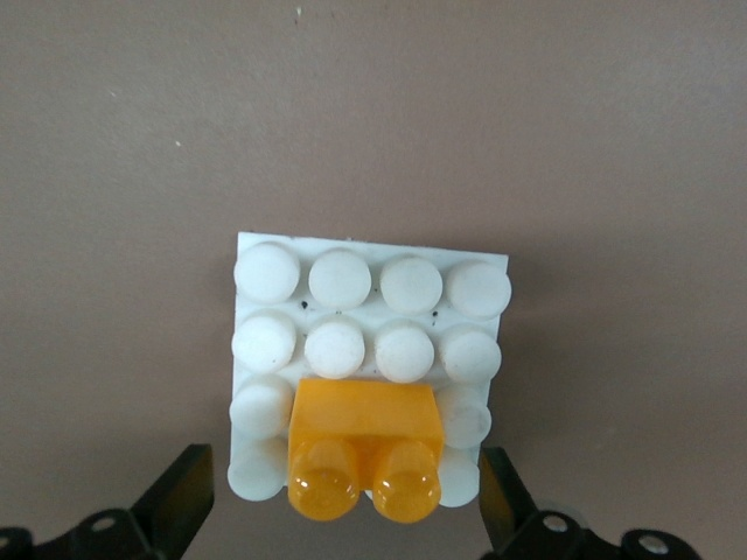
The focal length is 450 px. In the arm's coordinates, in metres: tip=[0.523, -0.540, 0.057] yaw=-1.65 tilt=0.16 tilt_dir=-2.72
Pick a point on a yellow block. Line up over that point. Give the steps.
Yellow block: pixel (367, 438)
Spot straight below the gripper: (348, 435)
Error right in the image ≈ 0.007 m
Error up in the image ≈ -0.001 m
Image right, in the arm's axes = (cos(yaw), sin(yaw)) = (cos(-1.65), sin(-1.65)) = (-0.079, -0.997)
Image up, in the arm's axes = (-sin(yaw), cos(yaw)) = (0.997, -0.079)
Move = error right * image right + error up * image up = 0.007 * (-0.079, -0.997) + (-0.001) * (0.997, -0.079) = (-0.002, -0.007) m
Target = tip + move = (0.523, -0.540) + (-0.002, -0.007) = (0.521, -0.547) m
Distance to move = sqrt((-0.002)^2 + (-0.007)^2) = 0.007 m
Already lined up (within 0.02 m)? 0.007 < 0.02, so yes
